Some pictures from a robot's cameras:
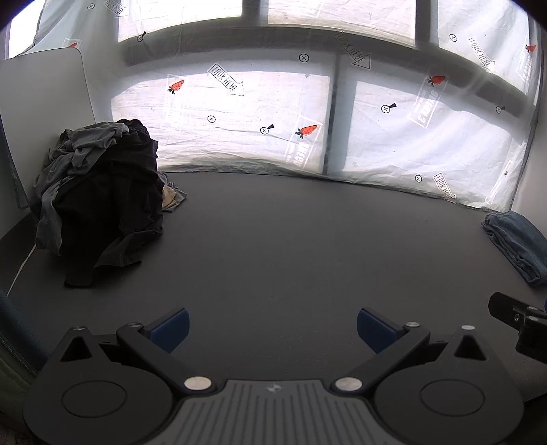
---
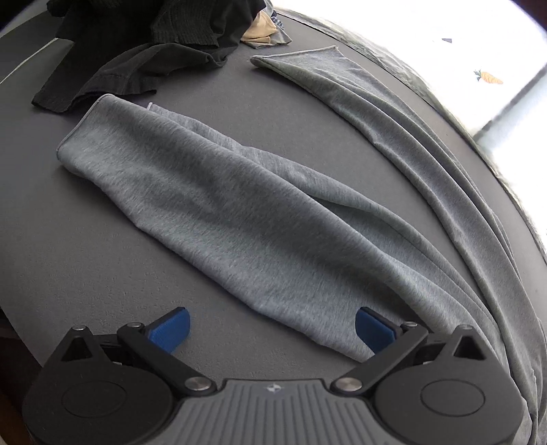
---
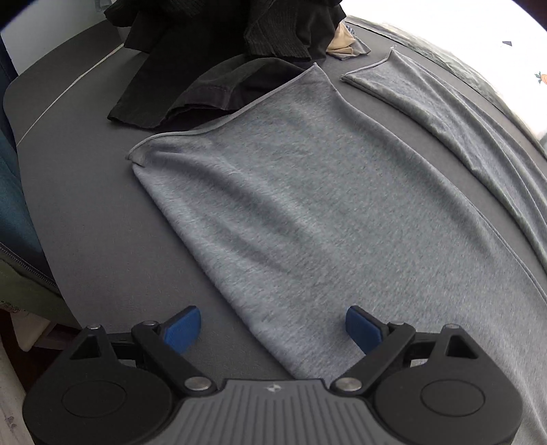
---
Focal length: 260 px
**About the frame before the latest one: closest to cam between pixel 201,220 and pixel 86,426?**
pixel 86,426

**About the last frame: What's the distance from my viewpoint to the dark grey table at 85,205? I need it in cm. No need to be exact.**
20 cm

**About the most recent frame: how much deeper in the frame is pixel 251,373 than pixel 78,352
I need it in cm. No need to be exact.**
8 cm

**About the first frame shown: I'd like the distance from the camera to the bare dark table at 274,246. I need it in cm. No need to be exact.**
57 cm

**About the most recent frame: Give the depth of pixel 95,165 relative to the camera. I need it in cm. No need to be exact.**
22 cm

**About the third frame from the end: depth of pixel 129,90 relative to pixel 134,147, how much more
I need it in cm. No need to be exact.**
15 cm

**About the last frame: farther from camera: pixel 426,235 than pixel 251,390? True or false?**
true

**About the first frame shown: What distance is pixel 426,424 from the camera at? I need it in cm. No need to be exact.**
4 cm

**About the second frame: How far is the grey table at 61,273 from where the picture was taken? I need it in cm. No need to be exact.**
15 cm

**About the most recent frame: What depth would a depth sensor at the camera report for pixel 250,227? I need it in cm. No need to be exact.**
19 cm

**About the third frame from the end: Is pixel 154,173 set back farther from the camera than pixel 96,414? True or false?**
true

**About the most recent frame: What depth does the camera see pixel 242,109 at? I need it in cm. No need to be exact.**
23 cm

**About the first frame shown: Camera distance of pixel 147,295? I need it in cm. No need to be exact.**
44 cm

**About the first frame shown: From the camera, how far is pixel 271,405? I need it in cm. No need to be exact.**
5 cm

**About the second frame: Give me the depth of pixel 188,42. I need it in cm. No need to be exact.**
23 cm

